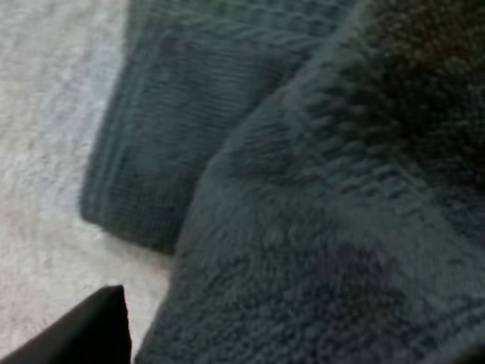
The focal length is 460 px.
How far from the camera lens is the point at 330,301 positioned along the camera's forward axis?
7.7cm

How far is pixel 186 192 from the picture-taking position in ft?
0.466

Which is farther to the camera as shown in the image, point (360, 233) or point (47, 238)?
point (47, 238)

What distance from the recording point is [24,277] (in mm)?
192

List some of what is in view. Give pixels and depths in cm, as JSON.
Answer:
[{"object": "towel", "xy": [319, 212], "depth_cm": 9.3}]

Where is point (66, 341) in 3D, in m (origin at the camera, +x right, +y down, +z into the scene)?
(-0.027, 0.023, 0.070)

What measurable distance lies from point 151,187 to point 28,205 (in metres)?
0.068

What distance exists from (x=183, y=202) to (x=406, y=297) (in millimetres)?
84

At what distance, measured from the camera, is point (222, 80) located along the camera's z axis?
130mm

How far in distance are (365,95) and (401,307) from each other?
45 mm

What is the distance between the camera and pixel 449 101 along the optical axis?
9.4 cm

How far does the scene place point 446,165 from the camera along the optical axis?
9.4 cm

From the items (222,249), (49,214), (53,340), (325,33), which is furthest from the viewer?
(49,214)

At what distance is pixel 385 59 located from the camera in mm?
95

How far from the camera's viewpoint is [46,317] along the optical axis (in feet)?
0.638

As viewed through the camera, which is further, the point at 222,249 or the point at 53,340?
the point at 222,249

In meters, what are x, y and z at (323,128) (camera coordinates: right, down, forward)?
(0.016, -0.013, 0.100)

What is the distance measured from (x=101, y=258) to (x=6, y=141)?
0.191 feet
